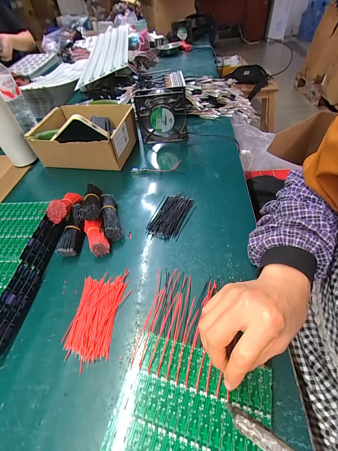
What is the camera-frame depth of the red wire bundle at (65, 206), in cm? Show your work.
Edge pixels: (78, 194), (51, 222)
Physical size parallel to the image plane ≈ 7.4 cm
Size in the image = √((78 − 51)² + (222 − 194)²) = 39 px
Focal length ≈ 230 px
Depth = focal length × physical size ÷ size in the image = 230 × 7.4 ÷ 39 = 43.6 cm
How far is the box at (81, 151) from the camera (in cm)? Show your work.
Edge pixels: (25, 137), (138, 137)
Physical size parallel to the image plane ≈ 27.7 cm
Size in the image = 138 − 25 = 113 px
Depth = focal length × physical size ÷ size in the image = 230 × 27.7 ÷ 113 = 56.4 cm
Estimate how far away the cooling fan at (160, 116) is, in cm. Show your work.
Edge pixels: (160, 88), (160, 143)
Physical size parallel to the image plane ≈ 14.1 cm
Size in the image = 143 − 88 = 55 px
Depth = focal length × physical size ÷ size in the image = 230 × 14.1 ÷ 55 = 59.0 cm
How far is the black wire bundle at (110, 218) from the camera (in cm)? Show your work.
Edge pixels: (104, 194), (115, 241)
Physical size parallel to the image plane ≈ 9.2 cm
Size in the image = √((115 − 104)² + (241 − 194)²) = 48 px
Depth = focal length × physical size ÷ size in the image = 230 × 9.2 ÷ 48 = 44.1 cm
